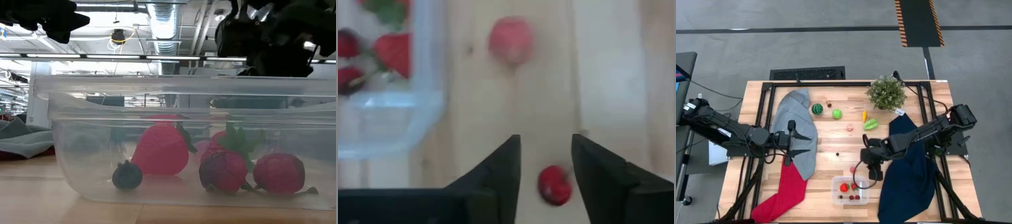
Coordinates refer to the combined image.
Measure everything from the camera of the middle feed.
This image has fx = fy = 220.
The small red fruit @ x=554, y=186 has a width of 2.1 cm.
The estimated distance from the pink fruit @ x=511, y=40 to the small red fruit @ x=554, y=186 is 9.6 cm.
